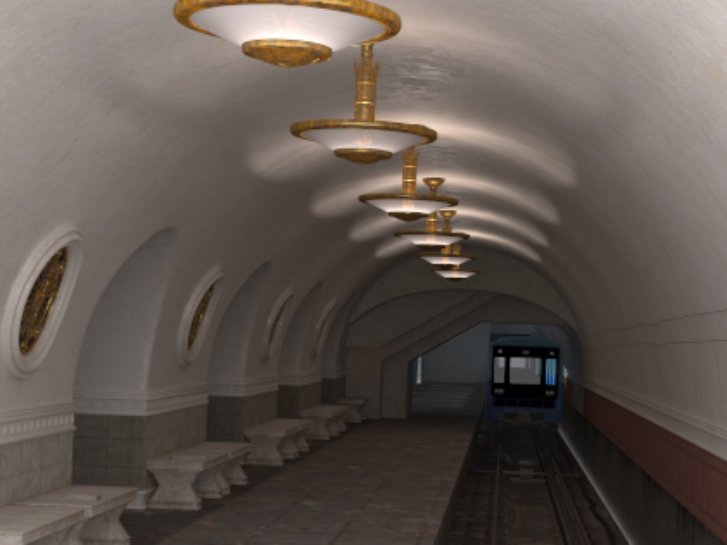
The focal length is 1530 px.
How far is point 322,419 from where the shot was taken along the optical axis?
28.1m

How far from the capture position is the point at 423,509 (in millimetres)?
16831

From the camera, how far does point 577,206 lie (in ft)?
55.8

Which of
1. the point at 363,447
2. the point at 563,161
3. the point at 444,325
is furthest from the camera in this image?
the point at 444,325

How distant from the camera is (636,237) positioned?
48.6ft

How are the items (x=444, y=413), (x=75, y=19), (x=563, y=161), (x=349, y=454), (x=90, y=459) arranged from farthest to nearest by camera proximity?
(x=444, y=413) > (x=349, y=454) > (x=90, y=459) > (x=563, y=161) > (x=75, y=19)

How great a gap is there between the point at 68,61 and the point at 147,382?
741 cm

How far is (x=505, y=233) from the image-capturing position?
2764 cm

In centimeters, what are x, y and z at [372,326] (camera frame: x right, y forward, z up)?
(21, 3551, -126)

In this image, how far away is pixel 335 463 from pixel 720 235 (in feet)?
43.3

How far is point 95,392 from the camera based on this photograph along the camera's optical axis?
53.2 feet

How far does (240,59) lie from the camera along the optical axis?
11.1 metres

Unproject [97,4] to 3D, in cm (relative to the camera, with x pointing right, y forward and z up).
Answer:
(-146, 861, 148)

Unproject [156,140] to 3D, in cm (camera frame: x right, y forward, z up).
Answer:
(-160, 1204, 102)

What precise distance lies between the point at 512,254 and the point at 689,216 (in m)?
21.8

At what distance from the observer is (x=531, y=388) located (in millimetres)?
42959

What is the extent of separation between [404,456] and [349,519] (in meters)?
9.02

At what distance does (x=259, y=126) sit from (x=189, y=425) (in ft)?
19.0

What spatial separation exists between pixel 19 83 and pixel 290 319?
1909 centimetres

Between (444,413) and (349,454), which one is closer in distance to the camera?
(349,454)

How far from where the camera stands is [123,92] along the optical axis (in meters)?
10.4

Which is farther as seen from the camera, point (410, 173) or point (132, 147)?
point (410, 173)
